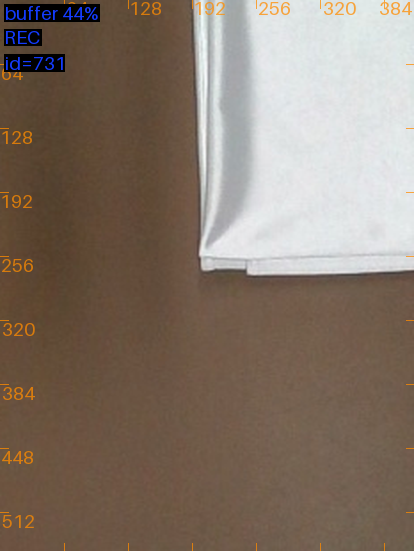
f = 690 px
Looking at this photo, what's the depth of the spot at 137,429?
576 mm
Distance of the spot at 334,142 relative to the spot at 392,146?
47 mm
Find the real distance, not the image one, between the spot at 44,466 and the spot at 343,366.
266 mm
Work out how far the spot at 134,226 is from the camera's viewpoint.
600 mm
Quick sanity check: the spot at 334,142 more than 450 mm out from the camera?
yep
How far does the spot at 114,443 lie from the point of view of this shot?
576 mm
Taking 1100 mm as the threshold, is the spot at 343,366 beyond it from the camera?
nope
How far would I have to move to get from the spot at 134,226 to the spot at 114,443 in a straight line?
187 mm
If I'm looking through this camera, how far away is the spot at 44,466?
577 mm
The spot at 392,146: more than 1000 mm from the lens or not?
nope
